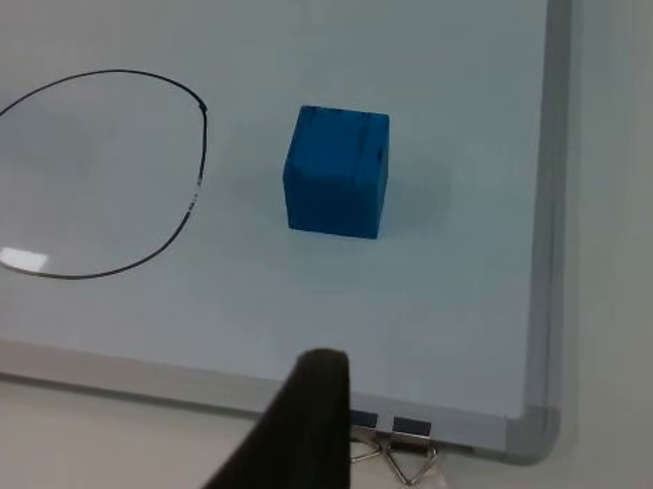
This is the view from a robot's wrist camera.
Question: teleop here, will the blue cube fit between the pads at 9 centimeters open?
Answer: yes

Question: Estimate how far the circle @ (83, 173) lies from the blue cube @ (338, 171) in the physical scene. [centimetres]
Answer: 16.7 centimeters

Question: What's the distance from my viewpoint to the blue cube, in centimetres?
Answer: 43.4 centimeters

